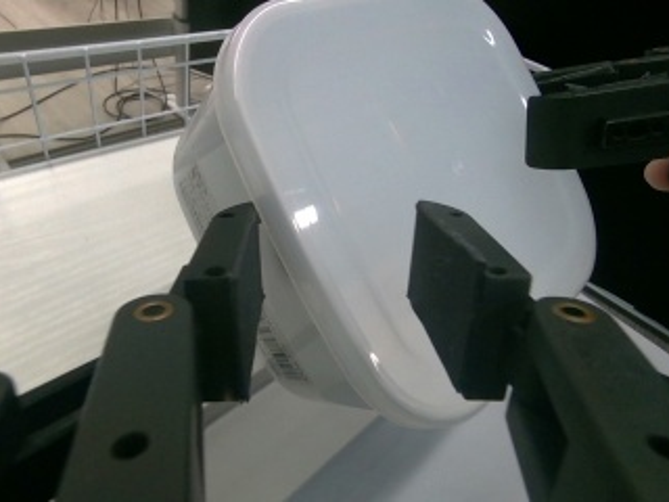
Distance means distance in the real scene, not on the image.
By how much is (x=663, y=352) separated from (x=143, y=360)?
0.59m

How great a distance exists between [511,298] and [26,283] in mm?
167

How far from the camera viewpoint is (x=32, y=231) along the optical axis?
179 millimetres

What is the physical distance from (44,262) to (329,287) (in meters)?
0.13

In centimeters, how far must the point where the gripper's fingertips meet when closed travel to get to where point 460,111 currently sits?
8.7

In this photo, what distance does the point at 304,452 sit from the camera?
12.65 inches

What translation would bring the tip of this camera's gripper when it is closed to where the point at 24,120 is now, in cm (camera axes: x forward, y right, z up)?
(155.0, -119.5, 50.5)

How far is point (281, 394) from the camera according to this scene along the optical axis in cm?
35.1

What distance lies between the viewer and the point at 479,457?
368 millimetres

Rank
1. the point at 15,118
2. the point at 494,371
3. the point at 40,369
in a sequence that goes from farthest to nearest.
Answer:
the point at 15,118 → the point at 40,369 → the point at 494,371

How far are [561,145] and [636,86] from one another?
0.03 meters

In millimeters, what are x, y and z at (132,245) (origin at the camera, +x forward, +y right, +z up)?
(186, -85, 2)

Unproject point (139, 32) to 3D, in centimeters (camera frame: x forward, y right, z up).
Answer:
(137.3, -61.0, 68.2)

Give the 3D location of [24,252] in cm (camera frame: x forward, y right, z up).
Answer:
(17.1, -12.2, 0.0)

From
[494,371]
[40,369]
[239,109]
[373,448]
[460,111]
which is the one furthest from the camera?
[373,448]

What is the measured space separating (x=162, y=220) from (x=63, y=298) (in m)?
0.06

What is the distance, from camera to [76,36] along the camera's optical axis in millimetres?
1301

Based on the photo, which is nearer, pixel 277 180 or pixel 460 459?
pixel 277 180

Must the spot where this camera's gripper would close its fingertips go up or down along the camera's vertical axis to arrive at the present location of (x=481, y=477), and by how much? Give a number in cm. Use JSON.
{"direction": "down", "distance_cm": 17.3}

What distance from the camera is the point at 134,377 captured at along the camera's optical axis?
0.163 feet

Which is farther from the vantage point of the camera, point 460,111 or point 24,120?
point 24,120

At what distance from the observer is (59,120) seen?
157.9 centimetres

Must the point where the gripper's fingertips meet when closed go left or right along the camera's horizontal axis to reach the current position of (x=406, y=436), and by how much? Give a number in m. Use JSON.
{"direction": "right", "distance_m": 0.054}

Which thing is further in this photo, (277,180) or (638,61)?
(638,61)

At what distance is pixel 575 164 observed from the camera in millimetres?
151

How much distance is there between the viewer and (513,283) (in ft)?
0.23

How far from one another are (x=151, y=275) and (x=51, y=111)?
71.26 inches
